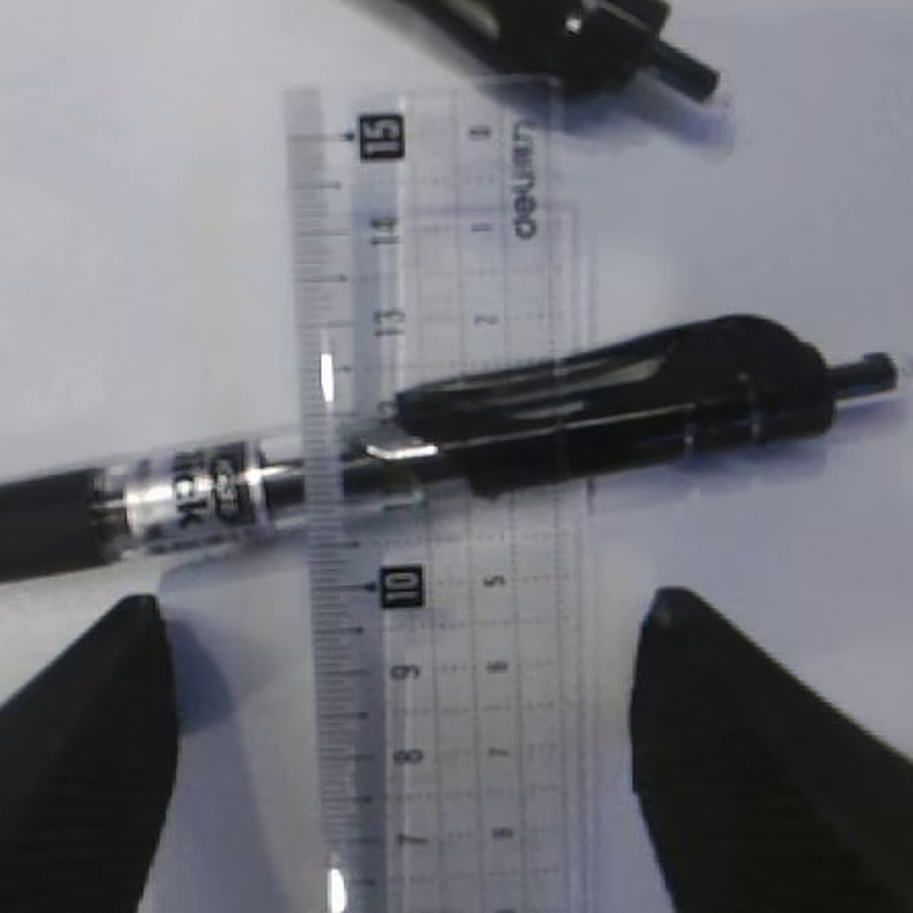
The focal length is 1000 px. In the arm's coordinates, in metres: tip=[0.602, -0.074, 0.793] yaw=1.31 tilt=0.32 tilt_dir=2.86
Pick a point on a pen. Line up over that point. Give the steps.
Pen: pixel (703, 387)
Spot straight below the gripper: (398, 614)
Gap right in the image: about 0.036 m
Gap up in the image: about 0.029 m
Image right, in the arm's axes = (cos(yaw), sin(yaw)) = (cos(1.31), sin(1.31)) = (0.258, 0.966)
Image up, in the arm's axes = (-sin(yaw), cos(yaw)) = (-0.966, 0.258)
Move = gap right * image right + gap up * image up = 0.036 * (0.258, 0.966) + 0.029 * (-0.966, 0.258) = (-0.019, 0.042) m
Goal = tip + move = (0.602, -0.074) + (-0.019, 0.042) = (0.583, -0.032) m
Distance to move = sqrt((-0.019)^2 + 0.042^2) = 0.046 m
Lined up to begin with (within 0.02 m)? 0.046 >= 0.02, so no
